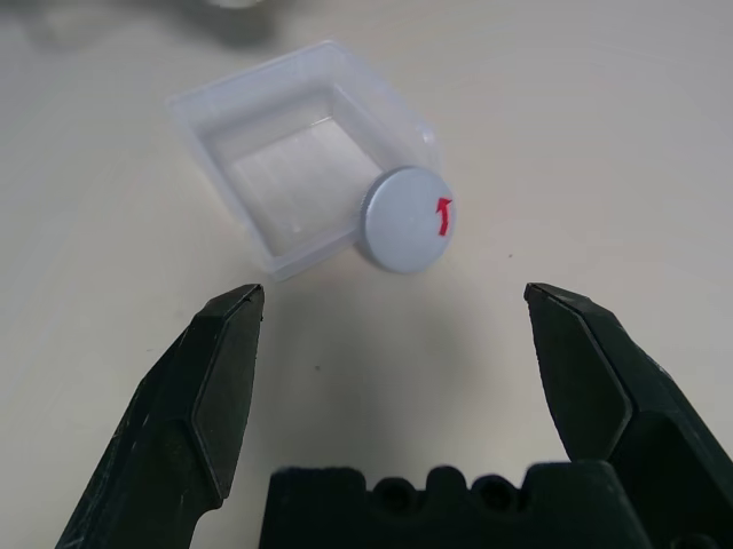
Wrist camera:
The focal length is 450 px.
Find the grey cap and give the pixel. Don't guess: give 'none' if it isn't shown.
x=406, y=221
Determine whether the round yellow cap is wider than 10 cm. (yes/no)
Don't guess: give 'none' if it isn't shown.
none
